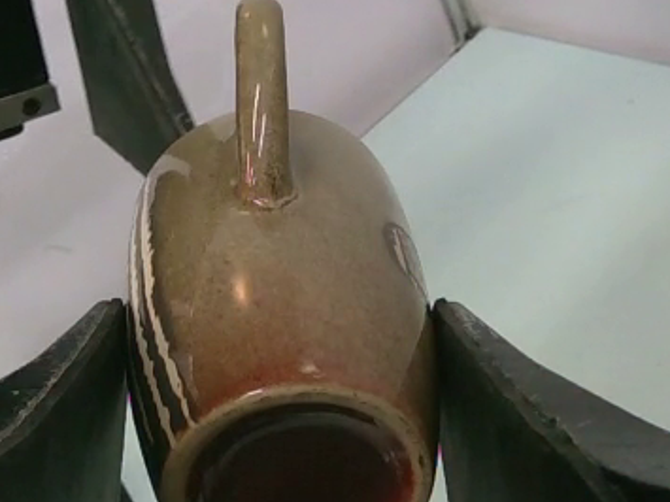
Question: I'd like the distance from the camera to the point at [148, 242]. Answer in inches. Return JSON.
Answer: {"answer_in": 5.3}

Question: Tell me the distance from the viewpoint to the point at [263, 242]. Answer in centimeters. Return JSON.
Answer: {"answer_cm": 12.2}

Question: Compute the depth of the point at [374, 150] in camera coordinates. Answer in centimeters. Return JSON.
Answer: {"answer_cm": 91.1}

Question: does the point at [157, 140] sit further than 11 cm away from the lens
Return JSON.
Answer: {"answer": true}

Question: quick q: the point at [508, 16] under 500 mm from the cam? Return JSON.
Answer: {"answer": false}

